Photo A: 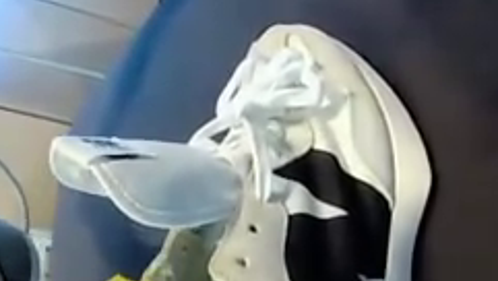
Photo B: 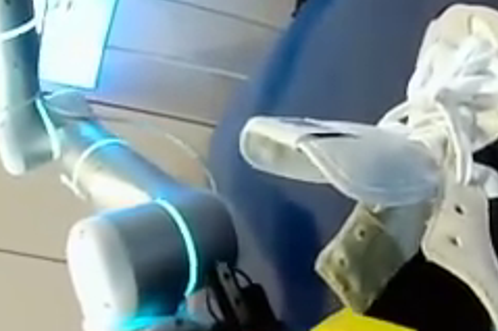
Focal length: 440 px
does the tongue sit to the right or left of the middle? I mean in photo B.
right

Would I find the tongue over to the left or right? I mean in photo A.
left

